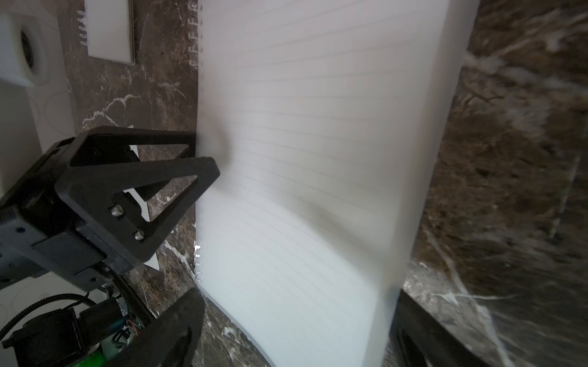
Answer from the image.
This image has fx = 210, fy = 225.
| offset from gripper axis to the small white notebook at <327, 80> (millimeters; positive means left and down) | (-18, -84) |
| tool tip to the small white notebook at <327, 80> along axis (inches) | 2.4 |
